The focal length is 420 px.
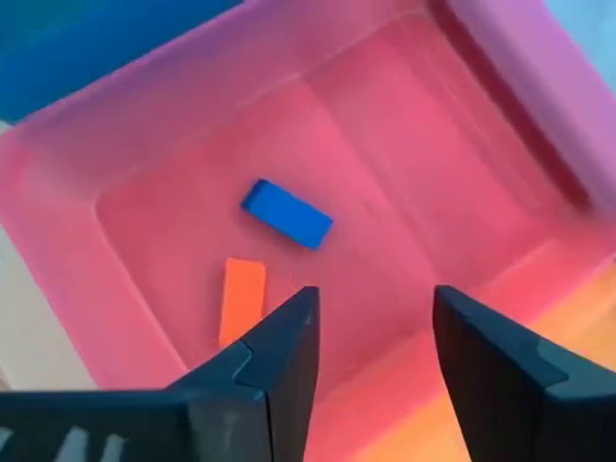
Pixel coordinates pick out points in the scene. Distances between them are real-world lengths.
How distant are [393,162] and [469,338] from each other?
0.595 feet

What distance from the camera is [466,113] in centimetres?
25.4

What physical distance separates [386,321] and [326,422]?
6.4 centimetres

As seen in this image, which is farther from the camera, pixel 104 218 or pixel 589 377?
pixel 104 218

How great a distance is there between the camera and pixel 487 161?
0.248m

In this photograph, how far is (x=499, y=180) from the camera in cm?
24.6

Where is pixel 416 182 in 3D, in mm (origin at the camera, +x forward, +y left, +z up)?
(247, -66, 29)

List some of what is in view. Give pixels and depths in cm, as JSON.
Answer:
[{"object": "orange-red eraser", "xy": [243, 295], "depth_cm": 22.7}, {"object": "blue eraser", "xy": [288, 211], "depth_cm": 23.2}]

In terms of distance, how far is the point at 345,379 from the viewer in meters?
0.227

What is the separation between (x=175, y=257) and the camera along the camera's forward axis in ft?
0.788

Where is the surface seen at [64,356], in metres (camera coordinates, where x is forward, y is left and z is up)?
(0.232, 0.129, -0.067)

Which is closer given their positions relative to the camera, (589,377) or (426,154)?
(589,377)

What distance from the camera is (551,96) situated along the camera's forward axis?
0.710 feet

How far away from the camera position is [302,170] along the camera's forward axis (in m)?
0.249

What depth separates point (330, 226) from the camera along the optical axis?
242 millimetres

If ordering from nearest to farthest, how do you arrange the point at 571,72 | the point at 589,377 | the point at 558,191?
the point at 589,377 < the point at 571,72 < the point at 558,191

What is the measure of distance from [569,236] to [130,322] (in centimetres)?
25.6

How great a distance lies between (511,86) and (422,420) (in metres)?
0.203
